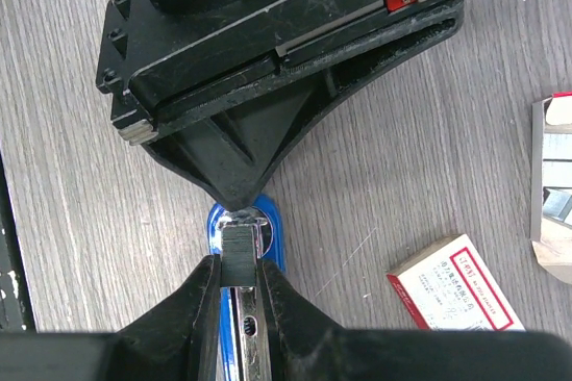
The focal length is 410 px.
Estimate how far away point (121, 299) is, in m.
0.214
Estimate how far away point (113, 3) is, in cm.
13.5
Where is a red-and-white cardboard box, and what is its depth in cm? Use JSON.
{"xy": [445, 285], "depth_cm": 18.8}
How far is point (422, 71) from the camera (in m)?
0.200
